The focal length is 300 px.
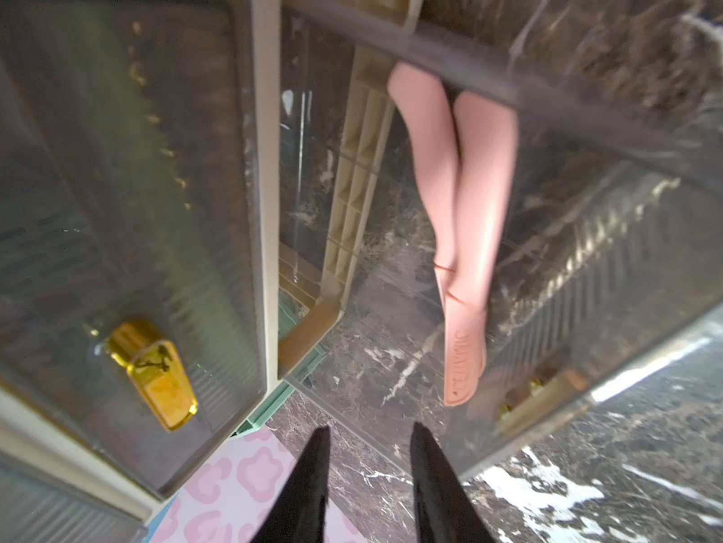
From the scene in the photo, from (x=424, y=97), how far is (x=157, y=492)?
0.634 feet

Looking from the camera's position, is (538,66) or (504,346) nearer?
(538,66)

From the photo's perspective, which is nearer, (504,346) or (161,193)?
(161,193)

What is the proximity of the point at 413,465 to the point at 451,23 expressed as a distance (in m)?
0.148

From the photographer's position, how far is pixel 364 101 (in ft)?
0.484

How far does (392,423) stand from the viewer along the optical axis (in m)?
0.307

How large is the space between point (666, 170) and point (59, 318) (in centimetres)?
18.6

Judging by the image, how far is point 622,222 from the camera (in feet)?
0.389

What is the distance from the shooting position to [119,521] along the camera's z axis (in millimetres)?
124

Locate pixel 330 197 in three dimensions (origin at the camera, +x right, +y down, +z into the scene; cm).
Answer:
(-2.0, -4.6, 20.1)

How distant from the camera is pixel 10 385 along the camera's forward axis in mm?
68

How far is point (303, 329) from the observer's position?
0.210m

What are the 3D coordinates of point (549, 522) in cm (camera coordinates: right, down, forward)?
(15.1, 18.7, 23.9)

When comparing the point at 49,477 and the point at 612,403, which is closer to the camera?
the point at 49,477

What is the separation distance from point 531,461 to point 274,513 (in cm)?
22.4

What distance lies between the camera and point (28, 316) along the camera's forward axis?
0.068 metres

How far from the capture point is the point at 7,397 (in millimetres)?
67

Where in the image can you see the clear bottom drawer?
[641,155]
